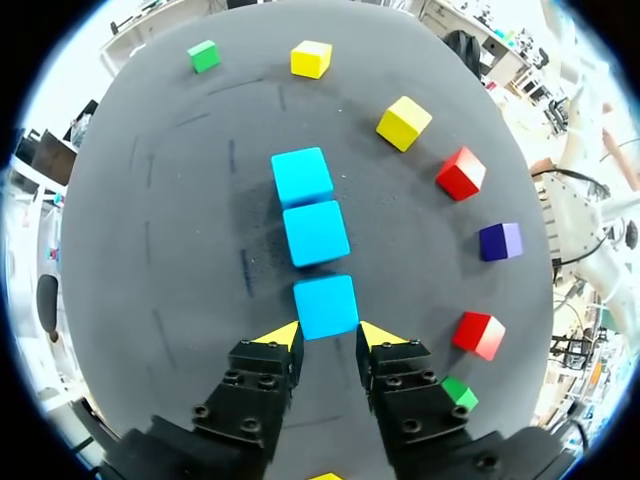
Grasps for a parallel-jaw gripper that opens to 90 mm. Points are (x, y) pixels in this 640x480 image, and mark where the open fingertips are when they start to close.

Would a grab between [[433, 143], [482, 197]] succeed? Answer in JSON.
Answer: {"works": true}

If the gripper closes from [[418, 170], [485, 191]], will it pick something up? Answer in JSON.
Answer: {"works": true}

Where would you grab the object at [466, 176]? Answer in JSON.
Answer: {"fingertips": [[435, 156], [474, 198]]}

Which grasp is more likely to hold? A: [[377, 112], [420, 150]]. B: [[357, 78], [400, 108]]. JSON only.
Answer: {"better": "A", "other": "finger_hits_object"}

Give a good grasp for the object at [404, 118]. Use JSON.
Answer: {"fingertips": [[376, 111], [424, 149]]}

